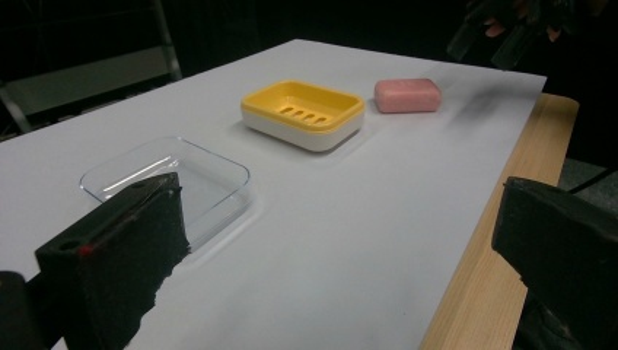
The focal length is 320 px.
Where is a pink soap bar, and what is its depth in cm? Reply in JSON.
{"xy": [404, 95], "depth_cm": 39.3}
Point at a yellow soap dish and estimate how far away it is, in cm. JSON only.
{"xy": [292, 120], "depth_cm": 32.6}
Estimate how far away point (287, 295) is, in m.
0.204
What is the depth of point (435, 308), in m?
0.194
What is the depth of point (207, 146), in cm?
35.7
